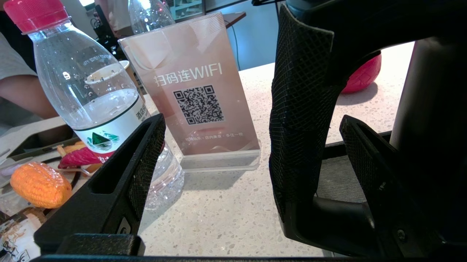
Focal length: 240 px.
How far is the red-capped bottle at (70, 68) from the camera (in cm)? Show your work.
Physical size ≈ 5.4 cm
Opposite edges: (44, 92), (99, 43)
Size in pixels = √((99 - 44)² + (92 - 43)²) = 74 px
Depth = focal length · physical size / size in pixels = 240 · 5.4 / 74 = 17.5 cm
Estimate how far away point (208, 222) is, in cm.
22.7
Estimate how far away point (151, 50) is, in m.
0.217
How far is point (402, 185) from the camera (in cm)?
7.8
